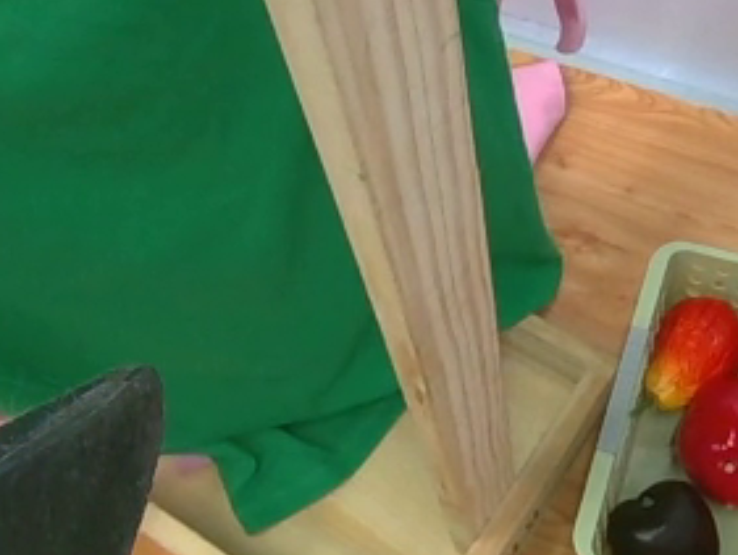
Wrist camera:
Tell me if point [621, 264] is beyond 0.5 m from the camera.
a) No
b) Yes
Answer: b
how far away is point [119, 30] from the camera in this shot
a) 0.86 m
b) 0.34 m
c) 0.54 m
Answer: b
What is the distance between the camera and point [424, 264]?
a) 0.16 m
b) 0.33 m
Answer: b
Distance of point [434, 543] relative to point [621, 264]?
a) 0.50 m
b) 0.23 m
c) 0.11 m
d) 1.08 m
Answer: b
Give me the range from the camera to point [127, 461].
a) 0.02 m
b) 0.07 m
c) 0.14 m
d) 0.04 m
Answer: c
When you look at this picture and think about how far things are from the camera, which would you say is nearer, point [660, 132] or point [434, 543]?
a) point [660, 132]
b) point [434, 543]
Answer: b
